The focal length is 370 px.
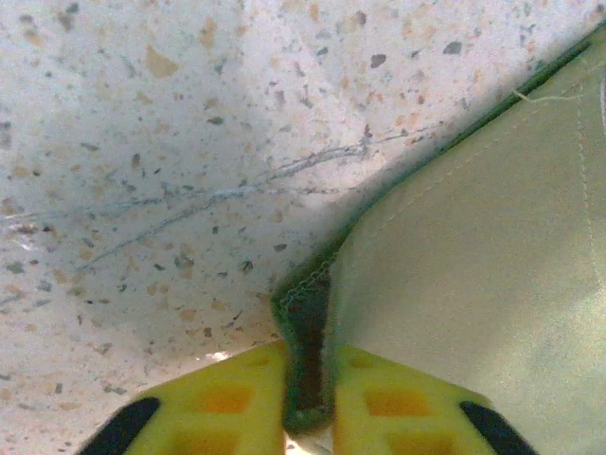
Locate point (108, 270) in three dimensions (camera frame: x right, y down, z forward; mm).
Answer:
(-40, 9, 76)

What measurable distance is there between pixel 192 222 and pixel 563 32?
0.325ft

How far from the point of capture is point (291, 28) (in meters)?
0.07

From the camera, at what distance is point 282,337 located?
0.10 m

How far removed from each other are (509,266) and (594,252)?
0.125ft

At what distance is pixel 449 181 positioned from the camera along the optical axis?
0.309 feet

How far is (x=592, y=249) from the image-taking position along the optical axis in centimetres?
12.6

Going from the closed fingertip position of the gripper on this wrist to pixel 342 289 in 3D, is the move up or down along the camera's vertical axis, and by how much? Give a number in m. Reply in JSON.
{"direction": "up", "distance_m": 0.019}

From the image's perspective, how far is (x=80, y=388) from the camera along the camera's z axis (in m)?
0.09

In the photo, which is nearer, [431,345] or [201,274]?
[201,274]

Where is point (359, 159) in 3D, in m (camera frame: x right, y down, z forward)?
(0.013, -0.015, 0.085)

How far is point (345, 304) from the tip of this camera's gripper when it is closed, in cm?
1.7

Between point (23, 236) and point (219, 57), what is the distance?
4.9cm

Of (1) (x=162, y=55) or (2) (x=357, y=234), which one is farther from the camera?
(2) (x=357, y=234)

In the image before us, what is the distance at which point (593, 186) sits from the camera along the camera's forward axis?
0.11m

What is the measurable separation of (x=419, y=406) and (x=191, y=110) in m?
0.07

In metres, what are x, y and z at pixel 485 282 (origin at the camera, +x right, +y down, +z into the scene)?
(0.057, 0.017, 0.114)

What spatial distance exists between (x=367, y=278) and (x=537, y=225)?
5.9 cm

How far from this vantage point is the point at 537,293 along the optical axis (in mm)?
126

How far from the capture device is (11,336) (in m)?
0.07

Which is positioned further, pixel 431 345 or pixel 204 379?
pixel 431 345

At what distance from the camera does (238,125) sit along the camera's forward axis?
2.87 inches

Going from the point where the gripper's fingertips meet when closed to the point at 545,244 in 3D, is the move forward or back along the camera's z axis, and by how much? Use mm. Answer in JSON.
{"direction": "forward", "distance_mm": 24}

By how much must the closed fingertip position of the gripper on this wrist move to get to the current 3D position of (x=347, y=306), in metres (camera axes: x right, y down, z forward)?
(0.010, -0.014, 0.003)

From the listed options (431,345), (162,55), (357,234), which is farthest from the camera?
(431,345)

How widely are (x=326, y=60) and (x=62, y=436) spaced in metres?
0.11

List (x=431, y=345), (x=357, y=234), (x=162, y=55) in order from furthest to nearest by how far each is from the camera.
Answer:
(x=431, y=345), (x=357, y=234), (x=162, y=55)
